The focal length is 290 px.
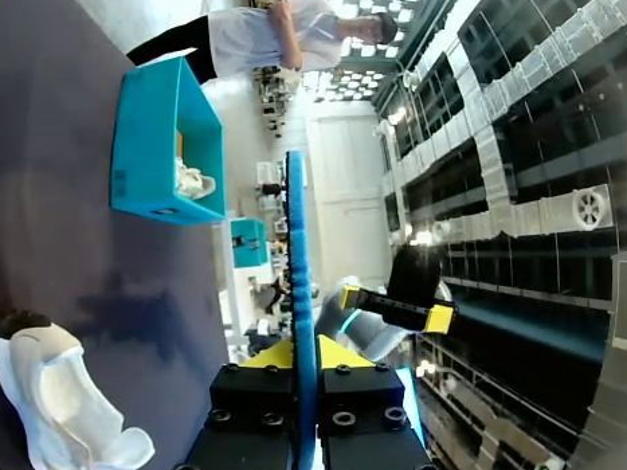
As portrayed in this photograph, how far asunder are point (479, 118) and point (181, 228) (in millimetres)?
4614

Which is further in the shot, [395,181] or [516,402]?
[395,181]

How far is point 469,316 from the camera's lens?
15.255 feet

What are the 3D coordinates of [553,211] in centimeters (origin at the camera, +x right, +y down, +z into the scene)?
(294.6, -26.4, 254.8)

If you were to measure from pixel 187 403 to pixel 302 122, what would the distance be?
769.0 cm

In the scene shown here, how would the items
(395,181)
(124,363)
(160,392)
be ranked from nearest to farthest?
(124,363) < (160,392) < (395,181)

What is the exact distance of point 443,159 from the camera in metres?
5.214

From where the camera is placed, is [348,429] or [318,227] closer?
[348,429]

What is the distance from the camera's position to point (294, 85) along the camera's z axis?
7.144m

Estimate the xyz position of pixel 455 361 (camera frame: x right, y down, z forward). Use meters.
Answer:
(3.032, 2.724, 5.091)

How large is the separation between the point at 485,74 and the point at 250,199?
505.9cm

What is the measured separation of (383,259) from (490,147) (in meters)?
4.495

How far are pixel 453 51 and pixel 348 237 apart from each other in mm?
5204

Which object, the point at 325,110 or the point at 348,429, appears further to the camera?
the point at 325,110

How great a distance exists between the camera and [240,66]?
127.3cm

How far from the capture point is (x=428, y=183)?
622.3 cm

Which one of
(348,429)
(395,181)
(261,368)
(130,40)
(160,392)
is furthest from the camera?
(395,181)

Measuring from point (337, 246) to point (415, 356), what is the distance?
11.866 feet

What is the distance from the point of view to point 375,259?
7559 mm

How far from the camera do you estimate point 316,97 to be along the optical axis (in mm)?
7335

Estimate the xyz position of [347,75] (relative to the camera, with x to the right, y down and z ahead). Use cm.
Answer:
(91.7, -430.0, 680.5)

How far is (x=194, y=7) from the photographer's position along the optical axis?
251.9 centimetres

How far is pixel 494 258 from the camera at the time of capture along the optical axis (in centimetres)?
434.0
